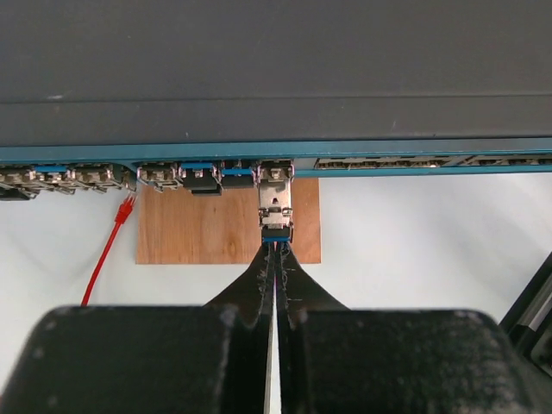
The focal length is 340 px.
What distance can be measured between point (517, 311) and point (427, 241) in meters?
0.145

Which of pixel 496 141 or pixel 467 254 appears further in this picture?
pixel 467 254

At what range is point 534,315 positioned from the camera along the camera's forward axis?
42.7cm

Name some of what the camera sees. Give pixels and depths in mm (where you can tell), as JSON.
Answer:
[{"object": "thin red cable", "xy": [108, 250]}, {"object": "blue port strip", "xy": [388, 147], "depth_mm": 118}, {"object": "small metal plug", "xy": [276, 208], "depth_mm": 134}]

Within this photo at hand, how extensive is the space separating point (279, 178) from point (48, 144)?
0.266 ft

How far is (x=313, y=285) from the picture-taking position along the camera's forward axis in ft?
0.316

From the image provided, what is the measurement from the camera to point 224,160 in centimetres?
12.4

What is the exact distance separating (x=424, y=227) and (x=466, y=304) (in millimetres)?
109

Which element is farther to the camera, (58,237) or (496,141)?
(58,237)

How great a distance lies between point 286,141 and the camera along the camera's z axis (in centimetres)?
11.8

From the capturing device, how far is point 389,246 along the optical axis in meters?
0.431

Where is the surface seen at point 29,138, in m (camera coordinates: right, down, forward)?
(-0.086, -0.024, 0.115)

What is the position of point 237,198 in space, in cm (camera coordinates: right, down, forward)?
(-5.1, -1.3, 41.3)

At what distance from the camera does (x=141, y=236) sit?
0.392 meters

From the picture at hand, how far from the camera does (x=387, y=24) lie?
0.410 feet

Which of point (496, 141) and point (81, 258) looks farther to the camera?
point (81, 258)

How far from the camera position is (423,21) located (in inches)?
4.95

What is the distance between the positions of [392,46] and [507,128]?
2.01 inches
